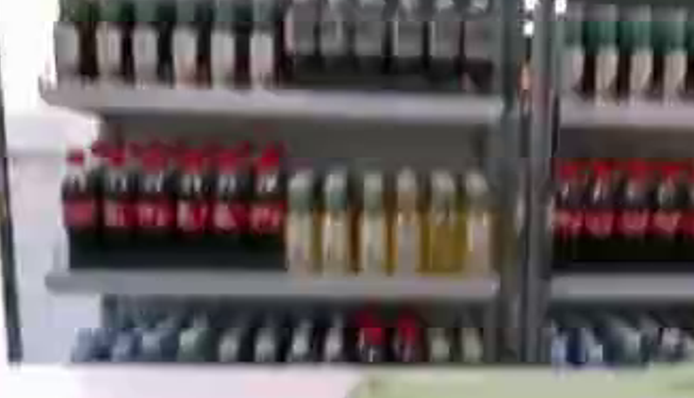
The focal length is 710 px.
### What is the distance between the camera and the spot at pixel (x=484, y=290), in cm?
140.5 cm

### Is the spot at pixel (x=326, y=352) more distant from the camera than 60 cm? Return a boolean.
True

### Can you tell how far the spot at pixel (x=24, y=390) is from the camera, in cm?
68.7 cm

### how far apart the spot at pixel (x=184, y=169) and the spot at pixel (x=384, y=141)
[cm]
48.3 cm

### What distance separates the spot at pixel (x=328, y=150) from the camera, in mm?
1721 mm

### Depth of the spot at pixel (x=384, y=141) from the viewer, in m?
1.710 m

